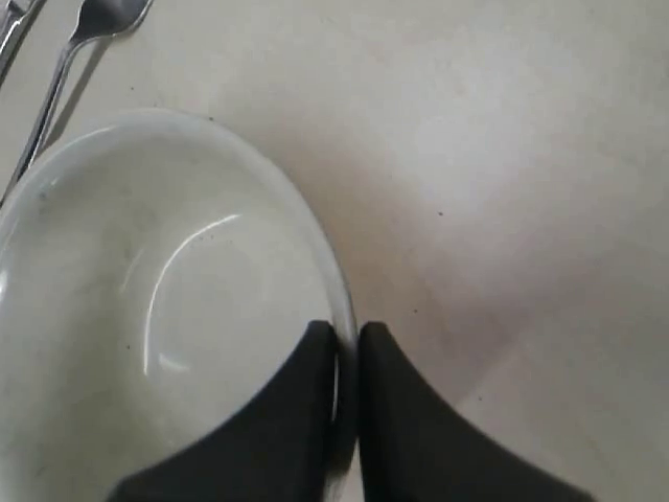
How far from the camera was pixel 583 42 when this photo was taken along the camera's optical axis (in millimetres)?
143

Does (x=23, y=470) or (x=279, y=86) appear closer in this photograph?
(x=23, y=470)

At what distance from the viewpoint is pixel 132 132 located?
0.443 feet

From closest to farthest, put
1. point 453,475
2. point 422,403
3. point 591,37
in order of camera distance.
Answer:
1. point 453,475
2. point 422,403
3. point 591,37

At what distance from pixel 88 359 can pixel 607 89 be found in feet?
0.574

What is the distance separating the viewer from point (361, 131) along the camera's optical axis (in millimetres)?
167

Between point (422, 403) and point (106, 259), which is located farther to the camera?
point (106, 259)

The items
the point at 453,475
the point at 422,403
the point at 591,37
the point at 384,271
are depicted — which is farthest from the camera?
the point at 384,271

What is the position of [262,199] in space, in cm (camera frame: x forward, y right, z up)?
(15.6, -2.1, 0.9)

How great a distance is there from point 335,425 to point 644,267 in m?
0.097

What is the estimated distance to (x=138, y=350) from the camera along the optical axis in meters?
0.174

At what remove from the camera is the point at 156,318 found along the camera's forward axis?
0.577 feet

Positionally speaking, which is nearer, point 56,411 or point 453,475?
point 453,475

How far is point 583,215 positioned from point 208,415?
0.423ft

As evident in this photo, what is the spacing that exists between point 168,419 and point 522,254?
0.122m

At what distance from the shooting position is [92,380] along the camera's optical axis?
0.166 m

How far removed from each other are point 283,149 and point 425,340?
0.261ft

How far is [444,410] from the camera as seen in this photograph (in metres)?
0.080

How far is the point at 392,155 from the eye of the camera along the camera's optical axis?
164 mm

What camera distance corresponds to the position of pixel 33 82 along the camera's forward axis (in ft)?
0.699

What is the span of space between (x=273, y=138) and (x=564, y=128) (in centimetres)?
9.2

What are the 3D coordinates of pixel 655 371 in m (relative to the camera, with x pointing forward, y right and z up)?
(0.144, 0.089, -0.039)

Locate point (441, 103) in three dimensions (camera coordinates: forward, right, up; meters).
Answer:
(0.157, 0.033, 0.039)
